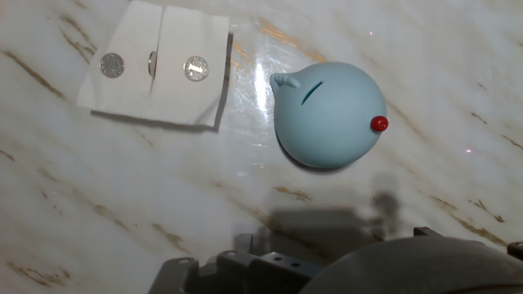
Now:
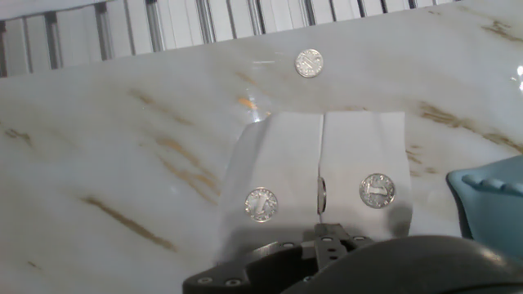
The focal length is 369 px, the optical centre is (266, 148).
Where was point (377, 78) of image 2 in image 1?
out of view
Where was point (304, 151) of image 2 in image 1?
[147, 32]
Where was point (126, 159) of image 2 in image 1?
[37, 28]
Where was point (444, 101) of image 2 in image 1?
[279, 20]
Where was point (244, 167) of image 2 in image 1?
[108, 39]
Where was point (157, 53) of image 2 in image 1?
out of view
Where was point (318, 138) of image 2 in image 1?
[158, 24]
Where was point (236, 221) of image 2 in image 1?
[95, 75]
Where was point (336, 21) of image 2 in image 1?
out of view
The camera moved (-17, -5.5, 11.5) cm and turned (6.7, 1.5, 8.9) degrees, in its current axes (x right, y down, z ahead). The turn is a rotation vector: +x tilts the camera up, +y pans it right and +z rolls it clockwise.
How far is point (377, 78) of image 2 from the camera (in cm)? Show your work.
Same point in image 1: out of view, so can't triangulate
Depth ≈ 32.5 cm
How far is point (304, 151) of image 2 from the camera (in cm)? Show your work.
Same point in image 1: (147, 32)
Lens distortion: small
With the camera's turn undone = (147, 32) rotated by (-6.7, -1.5, -8.9) degrees = (127, 97)
Parallax in x = 127 - 304 = -177 px
Pixels from centre = 127 - 266 = -139 px
Depth = (focal length · move right - pixels from centre · move ahead) / parallax = (369 · (-17) - (-139) · 11.5) / (-177) = (-6273 - (-1598.5)) / (-177) = -4674.5 / (-177) = 26.4 cm
